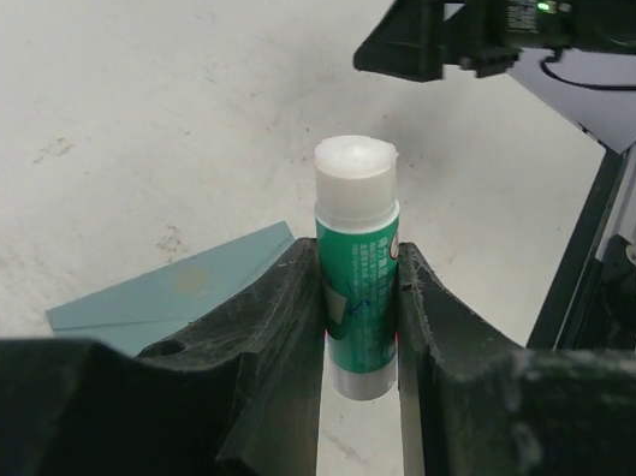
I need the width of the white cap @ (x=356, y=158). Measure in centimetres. To fit around the white cap @ (x=356, y=158), the fingers should spread 1.7cm.
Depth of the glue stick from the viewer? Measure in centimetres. The depth at the glue stick is 11.0cm.
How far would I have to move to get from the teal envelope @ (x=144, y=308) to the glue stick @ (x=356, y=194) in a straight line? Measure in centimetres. The vector from the teal envelope @ (x=144, y=308) to the glue stick @ (x=356, y=194) has a length of 40.1cm.
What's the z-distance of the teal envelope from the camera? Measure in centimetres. Looking through the camera, the teal envelope is about 44.6cm away.
